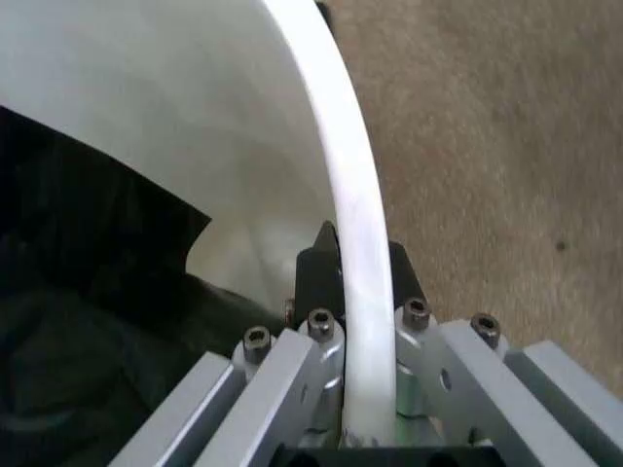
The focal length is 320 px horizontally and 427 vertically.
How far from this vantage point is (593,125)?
29.5 cm

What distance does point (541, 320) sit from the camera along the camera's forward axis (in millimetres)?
287

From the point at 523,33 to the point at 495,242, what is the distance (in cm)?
17.0

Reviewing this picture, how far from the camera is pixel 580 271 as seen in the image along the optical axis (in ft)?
0.928

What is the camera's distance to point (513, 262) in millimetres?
301

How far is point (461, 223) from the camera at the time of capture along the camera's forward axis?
12.60 inches

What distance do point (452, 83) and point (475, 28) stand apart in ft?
0.172

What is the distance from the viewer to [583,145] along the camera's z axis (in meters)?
0.295

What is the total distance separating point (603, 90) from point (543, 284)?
150 millimetres

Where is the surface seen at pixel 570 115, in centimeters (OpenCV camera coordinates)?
(25.3, -8.8, 30.2)

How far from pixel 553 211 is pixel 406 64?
18.9 centimetres

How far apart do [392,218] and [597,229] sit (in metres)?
0.181

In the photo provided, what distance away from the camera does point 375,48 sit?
0.378m

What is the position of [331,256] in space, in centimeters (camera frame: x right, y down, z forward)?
(0.8, 0.5, 11.2)

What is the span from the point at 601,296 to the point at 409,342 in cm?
29.8

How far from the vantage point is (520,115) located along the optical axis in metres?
0.317

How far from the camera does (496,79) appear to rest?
329 millimetres

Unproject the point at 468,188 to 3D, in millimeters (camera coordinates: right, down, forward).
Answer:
(164, -37, 323)
